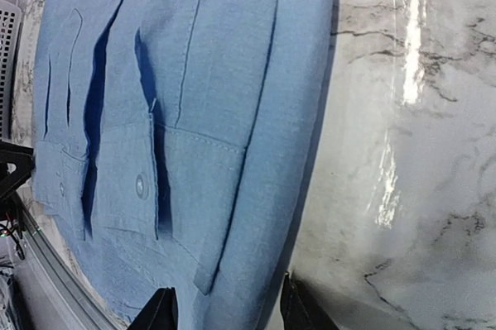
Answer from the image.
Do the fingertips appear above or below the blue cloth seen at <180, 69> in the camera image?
below
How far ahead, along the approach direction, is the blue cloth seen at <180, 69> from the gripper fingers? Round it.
5 centimetres
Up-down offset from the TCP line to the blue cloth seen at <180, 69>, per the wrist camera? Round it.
up 7 centimetres
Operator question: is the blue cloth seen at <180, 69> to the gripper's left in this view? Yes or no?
yes
